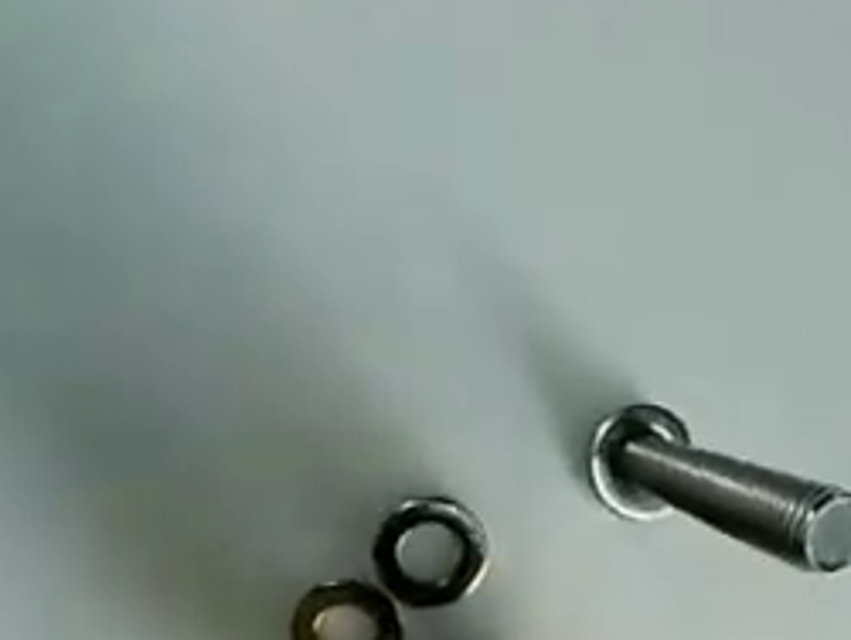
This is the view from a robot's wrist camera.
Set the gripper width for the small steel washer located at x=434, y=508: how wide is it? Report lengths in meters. 0.019 m
